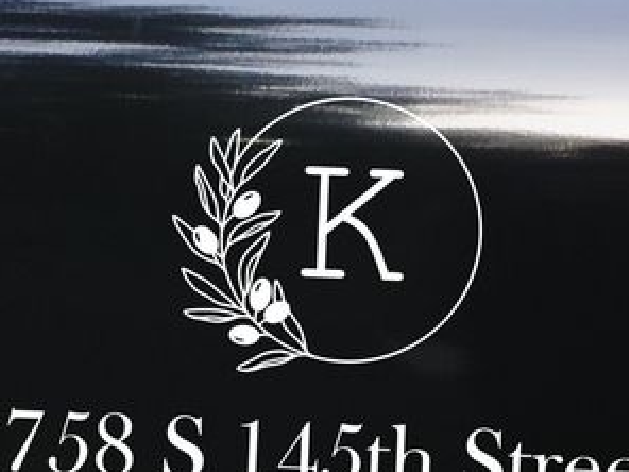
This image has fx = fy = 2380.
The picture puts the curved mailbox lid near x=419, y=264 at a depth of 94.5 centimeters.
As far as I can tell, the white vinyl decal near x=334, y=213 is 94.5 centimeters from the camera.
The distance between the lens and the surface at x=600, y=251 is 94.4 centimeters.
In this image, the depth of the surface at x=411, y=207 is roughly 94.5 centimeters.
